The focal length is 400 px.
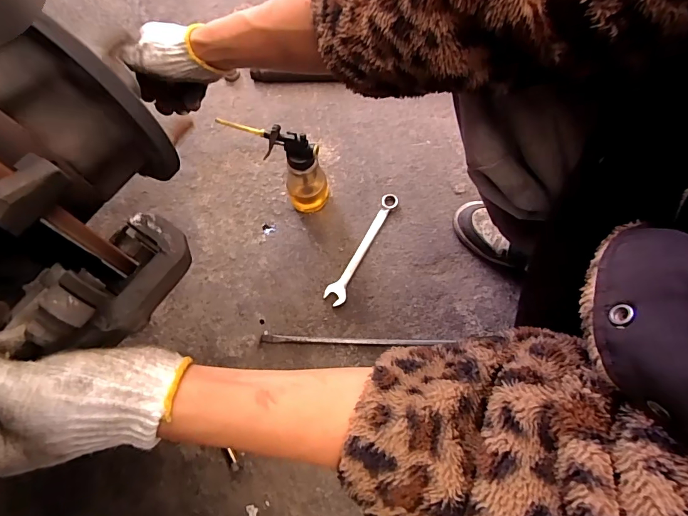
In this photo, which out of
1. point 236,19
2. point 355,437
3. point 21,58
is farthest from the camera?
point 236,19

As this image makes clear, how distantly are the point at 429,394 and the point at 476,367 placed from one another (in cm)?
3.7

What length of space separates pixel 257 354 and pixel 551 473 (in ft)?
1.573

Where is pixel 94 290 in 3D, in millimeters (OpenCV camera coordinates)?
(-139, 18, 223)

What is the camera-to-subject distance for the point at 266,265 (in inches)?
26.37

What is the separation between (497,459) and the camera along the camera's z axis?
8.29 inches

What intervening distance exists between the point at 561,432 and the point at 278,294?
0.505 meters

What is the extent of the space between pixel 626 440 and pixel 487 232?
18.85 inches

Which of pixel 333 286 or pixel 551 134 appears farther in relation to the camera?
pixel 333 286

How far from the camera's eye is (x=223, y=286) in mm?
659

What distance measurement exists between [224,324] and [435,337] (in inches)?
13.19

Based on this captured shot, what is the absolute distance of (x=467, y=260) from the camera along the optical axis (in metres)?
0.670

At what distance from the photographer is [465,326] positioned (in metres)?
0.637

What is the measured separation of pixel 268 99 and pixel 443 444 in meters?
0.724

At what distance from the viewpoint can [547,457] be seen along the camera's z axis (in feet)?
0.658

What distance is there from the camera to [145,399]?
21.8 centimetres

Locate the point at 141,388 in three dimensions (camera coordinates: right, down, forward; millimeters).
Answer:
(-111, 72, 220)

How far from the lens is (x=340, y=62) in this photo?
32.9 cm

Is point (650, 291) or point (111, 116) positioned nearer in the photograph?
point (650, 291)

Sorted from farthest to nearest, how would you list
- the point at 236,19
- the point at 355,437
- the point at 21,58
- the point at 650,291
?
the point at 236,19 → the point at 21,58 → the point at 355,437 → the point at 650,291

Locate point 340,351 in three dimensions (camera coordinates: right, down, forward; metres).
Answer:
(-0.005, 0.146, 0.621)

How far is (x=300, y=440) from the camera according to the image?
0.243 metres

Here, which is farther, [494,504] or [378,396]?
[378,396]
